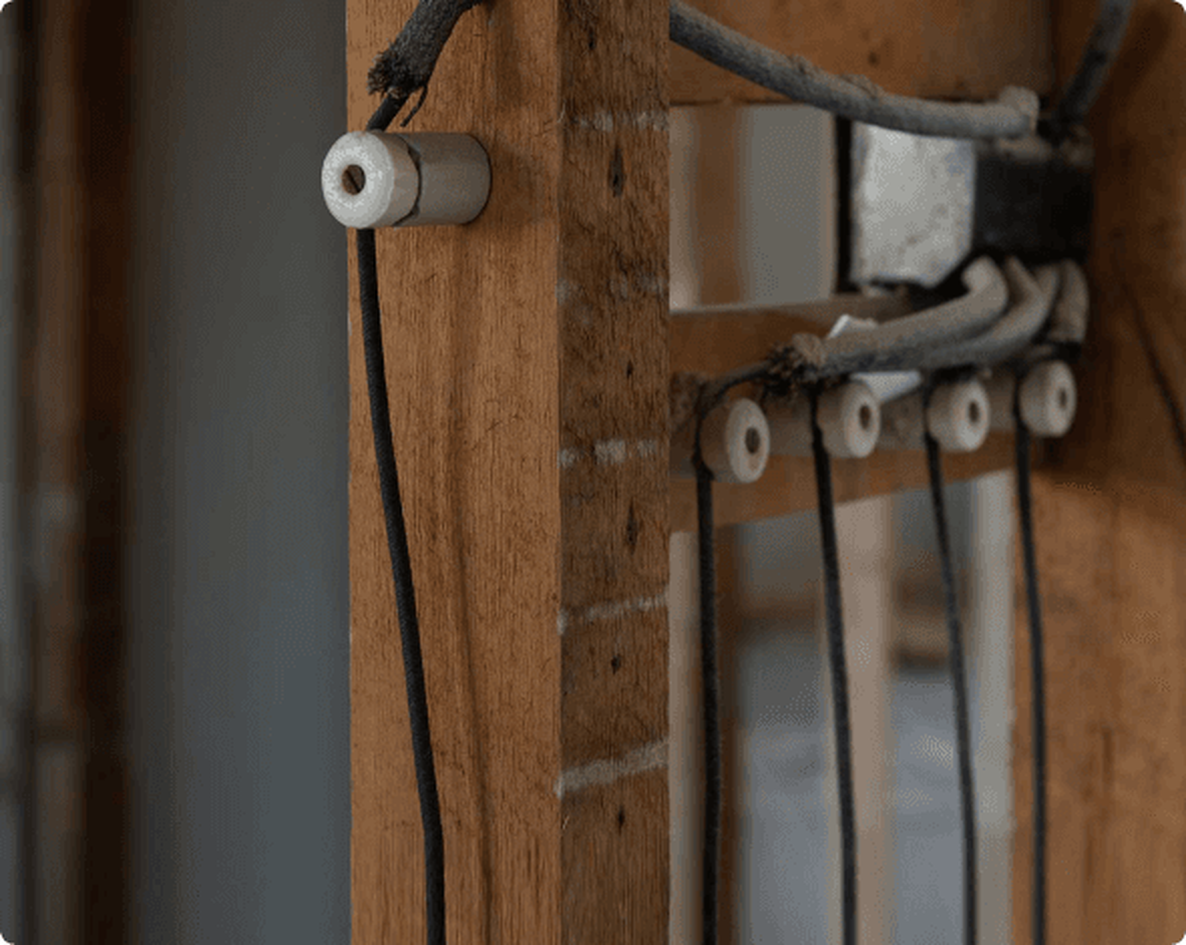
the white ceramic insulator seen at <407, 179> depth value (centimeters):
59.3
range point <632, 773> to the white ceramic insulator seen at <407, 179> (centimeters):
20.4
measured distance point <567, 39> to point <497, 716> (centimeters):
21.0
